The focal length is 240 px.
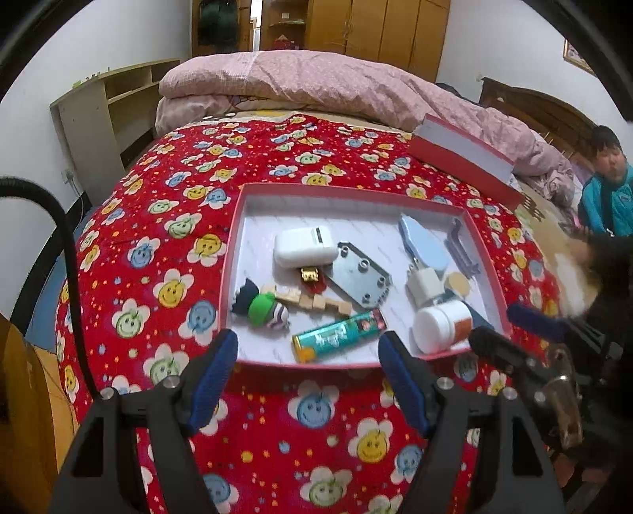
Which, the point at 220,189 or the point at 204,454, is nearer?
the point at 204,454

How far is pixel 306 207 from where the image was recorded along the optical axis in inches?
10.26

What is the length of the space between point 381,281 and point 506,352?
0.137 meters

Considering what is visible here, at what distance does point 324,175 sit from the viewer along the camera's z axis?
30.6 cm

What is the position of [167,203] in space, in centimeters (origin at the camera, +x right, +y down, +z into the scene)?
(-17.2, -8.3, 25.7)

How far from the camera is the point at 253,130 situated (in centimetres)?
44.0

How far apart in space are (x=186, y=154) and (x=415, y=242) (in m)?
0.396

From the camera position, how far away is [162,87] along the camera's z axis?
0.506 metres

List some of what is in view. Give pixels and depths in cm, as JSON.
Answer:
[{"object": "teal lighter", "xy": [340, 336], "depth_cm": 18.6}, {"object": "bottle", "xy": [440, 324], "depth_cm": 16.9}]

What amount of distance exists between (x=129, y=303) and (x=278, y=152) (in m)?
0.296

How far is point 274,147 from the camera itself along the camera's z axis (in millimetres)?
384

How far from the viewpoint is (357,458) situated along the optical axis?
0.145 meters

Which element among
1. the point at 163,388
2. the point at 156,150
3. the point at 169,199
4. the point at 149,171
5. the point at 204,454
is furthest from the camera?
the point at 156,150

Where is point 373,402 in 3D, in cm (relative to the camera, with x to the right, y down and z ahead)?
(5.4, 10.7, 17.1)

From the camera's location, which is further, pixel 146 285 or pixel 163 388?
pixel 146 285

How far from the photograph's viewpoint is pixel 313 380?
0.583ft

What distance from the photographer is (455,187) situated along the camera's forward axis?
15.00 inches

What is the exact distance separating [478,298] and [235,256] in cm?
27.3
